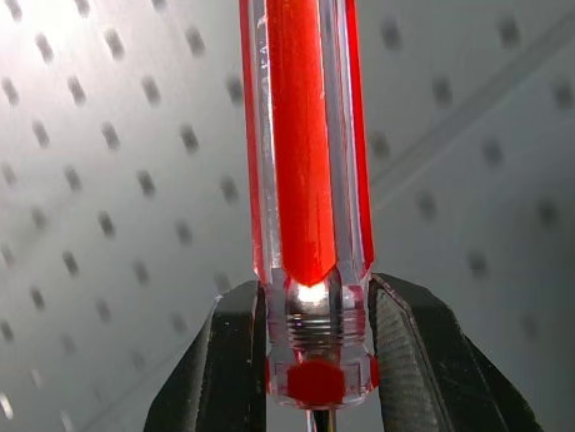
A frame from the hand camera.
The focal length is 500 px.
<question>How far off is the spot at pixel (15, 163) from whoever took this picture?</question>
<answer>21.8 centimetres</answer>
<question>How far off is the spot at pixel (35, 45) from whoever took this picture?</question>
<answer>20.9 centimetres</answer>
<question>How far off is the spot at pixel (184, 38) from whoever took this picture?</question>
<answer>19.7 centimetres</answer>
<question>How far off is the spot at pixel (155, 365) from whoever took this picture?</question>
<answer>20.8 centimetres</answer>
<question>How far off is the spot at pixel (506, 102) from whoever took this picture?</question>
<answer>16.8 centimetres</answer>
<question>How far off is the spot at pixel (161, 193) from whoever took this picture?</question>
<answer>20.4 centimetres</answer>
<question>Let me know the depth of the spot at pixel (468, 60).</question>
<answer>17.2 centimetres</answer>
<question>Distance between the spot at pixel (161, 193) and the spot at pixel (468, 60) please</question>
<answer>12.5 centimetres</answer>
